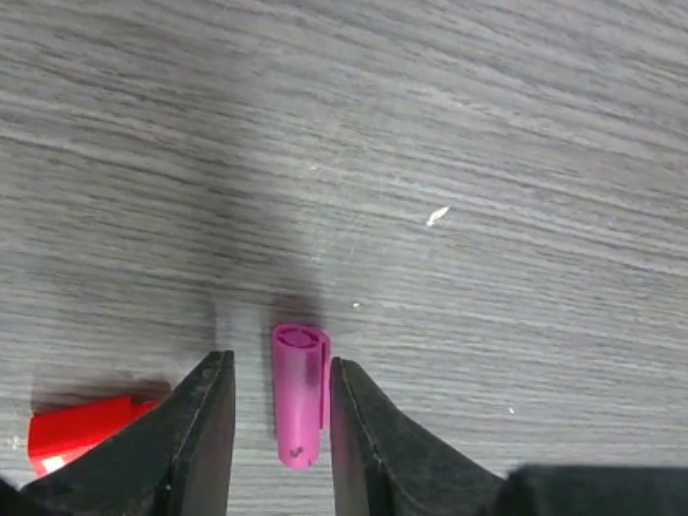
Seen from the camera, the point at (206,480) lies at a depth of 9 cm.
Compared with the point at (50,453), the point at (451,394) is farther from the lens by 5 cm.
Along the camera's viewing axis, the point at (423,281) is 16 cm out.
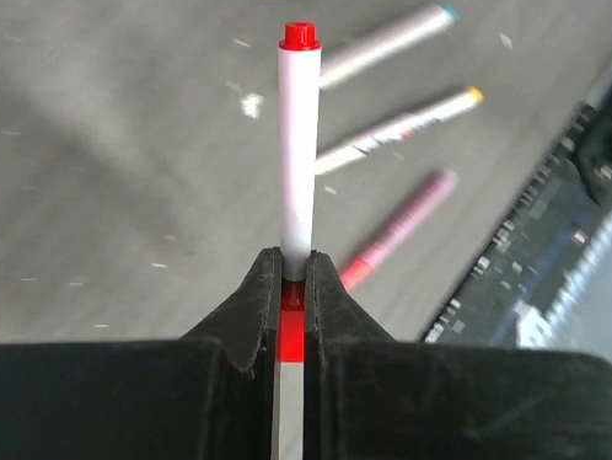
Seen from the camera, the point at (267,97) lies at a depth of 22 cm.
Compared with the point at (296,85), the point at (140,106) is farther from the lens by 8 cm.
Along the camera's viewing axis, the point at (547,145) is 36 cm out.
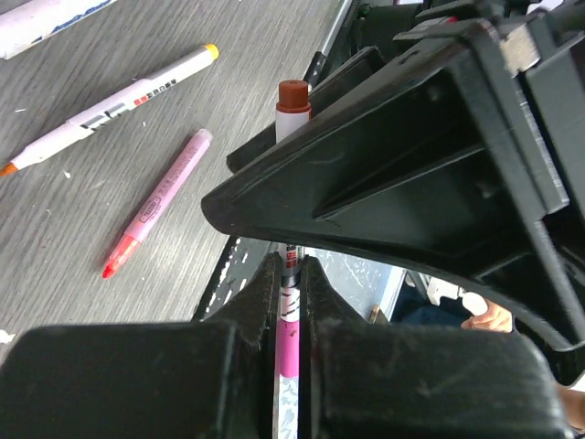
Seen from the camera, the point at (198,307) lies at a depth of 27 cm.
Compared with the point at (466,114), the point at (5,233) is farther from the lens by 7 cm.
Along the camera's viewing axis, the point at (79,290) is 19 cm out.
